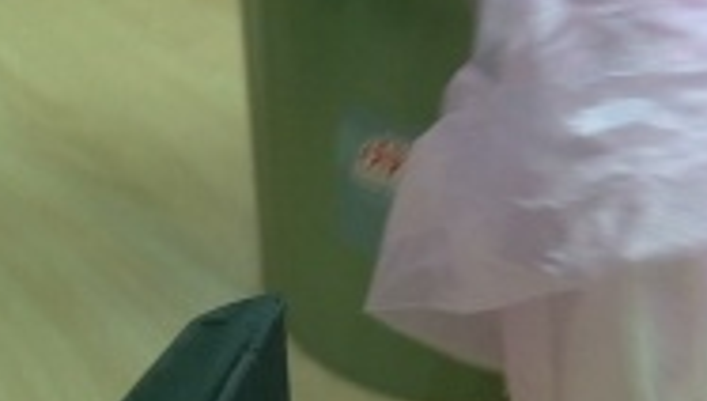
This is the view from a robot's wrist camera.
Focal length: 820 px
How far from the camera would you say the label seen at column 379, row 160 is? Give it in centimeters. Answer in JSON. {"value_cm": 26.0}
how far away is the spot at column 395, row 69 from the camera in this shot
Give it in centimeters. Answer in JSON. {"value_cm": 23.9}
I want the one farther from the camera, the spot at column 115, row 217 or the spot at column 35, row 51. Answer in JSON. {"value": "spot at column 35, row 51"}
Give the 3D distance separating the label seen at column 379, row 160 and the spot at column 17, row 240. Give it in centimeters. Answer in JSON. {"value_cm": 20.0}
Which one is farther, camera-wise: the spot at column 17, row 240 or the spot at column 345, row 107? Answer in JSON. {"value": "spot at column 17, row 240"}
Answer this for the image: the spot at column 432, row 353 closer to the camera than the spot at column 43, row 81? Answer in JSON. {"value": true}
